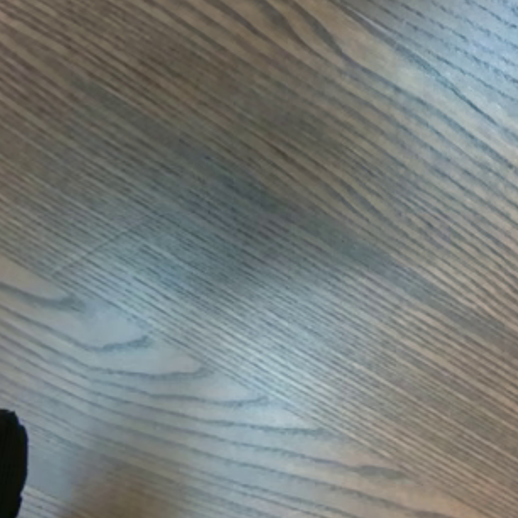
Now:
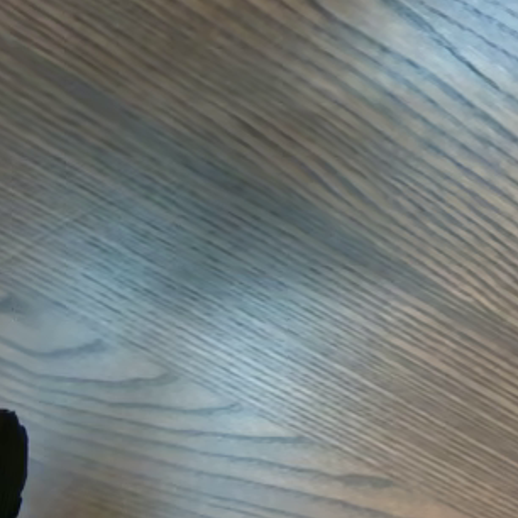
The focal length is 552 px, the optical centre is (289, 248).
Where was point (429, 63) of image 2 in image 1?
[435, 101]
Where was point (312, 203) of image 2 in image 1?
[335, 219]
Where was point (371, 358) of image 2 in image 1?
[385, 357]
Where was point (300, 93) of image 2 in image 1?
[326, 126]
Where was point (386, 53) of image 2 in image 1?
[399, 92]
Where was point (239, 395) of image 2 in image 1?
[266, 389]
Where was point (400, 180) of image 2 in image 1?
[411, 200]
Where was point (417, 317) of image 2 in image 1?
[426, 321]
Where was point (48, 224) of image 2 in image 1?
[108, 234]
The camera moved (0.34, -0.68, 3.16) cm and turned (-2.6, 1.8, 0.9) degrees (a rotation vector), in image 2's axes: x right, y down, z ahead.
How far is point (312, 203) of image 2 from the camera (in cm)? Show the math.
In image 1: (335, 219)
Lens distortion: small
With the camera's turn undone = (335, 219) rotated by (2.6, -1.8, -0.9) degrees = (317, 193)
Disparity in y = 193 - 203 = -10 px
Pixels from centre = 193 - 248 = -55 px
Depth = (focal length × move down - pixels from centre × move ahead) / disparity = (552 × (-0.68) - (-55) × 3.16) / (-10) = (-375.36 - (-173.8)) / (-10) = -201.56 / (-10) = 20.2 cm
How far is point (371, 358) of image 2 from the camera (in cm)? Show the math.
In image 1: (385, 357)
Lens distortion: small
With the camera's turn undone = (385, 357) rotated by (2.6, -1.8, -0.9) degrees = (368, 329)
Disparity in y = 329 - 358 = -29 px
Pixels from centre = 329 - 248 = 81 px
Depth = (focal length × move down - pixels from centre × move ahead) / disparity = (552 × (-0.68) - 81 × 3.16) / (-29) = (-375.36 - 255.96) / (-29) = -631.32 / (-29) = 21.8 cm
